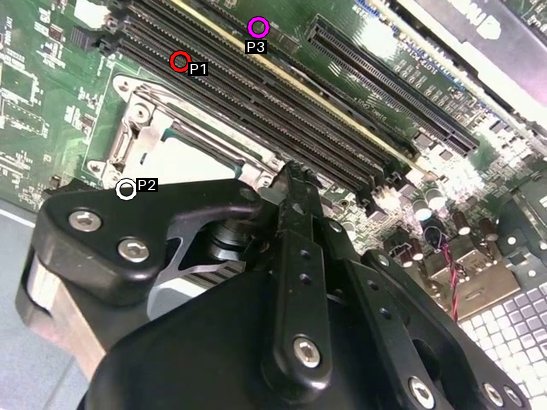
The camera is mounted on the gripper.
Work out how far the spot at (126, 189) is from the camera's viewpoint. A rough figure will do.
Around 8 cm
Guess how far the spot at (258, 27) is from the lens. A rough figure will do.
Around 14 cm
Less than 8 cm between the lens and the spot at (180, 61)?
No
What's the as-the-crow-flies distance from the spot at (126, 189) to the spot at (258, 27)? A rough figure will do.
Around 9 cm
